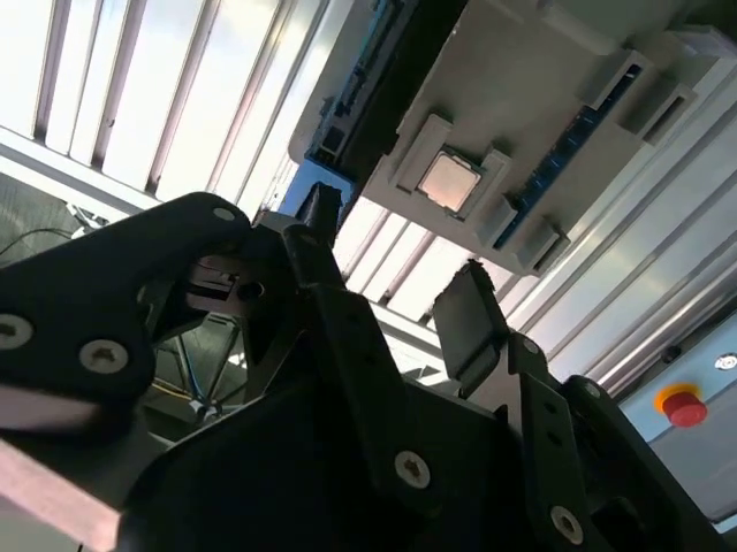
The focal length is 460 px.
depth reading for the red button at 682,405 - 36.7 cm
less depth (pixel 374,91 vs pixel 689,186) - Pixel 374,91
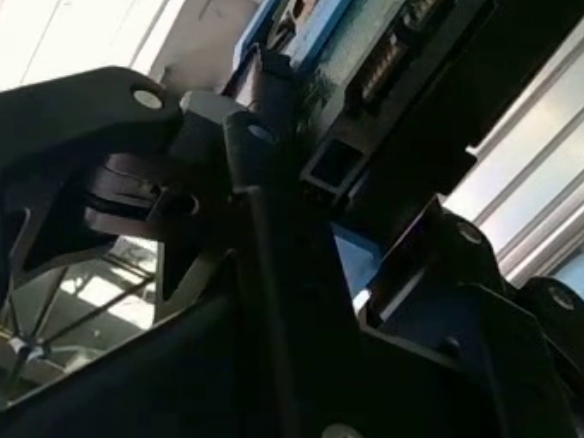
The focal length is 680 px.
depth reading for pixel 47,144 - 8.9 cm
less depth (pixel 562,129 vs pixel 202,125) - Pixel 202,125
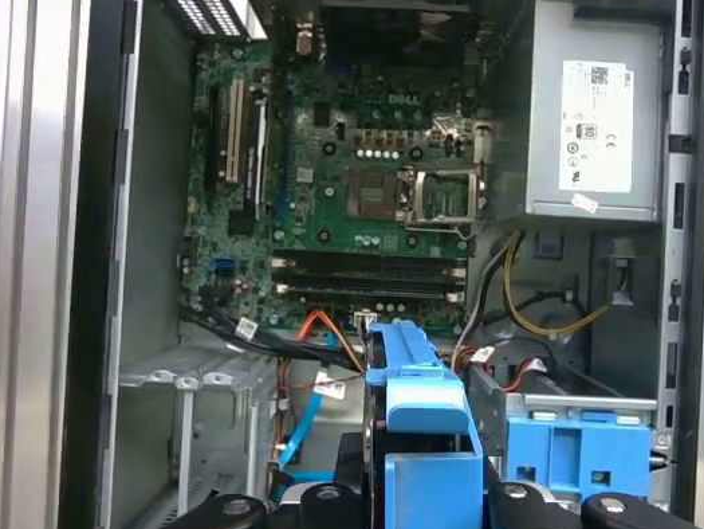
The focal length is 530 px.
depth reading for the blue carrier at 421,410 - 12.0 cm
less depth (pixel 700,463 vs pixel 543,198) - Pixel 543,198
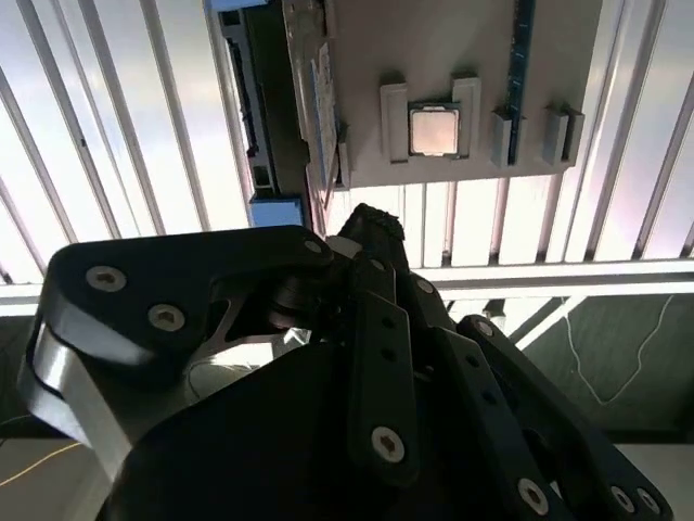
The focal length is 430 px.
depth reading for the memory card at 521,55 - 25.9 cm
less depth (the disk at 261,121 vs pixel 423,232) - The disk at 261,121
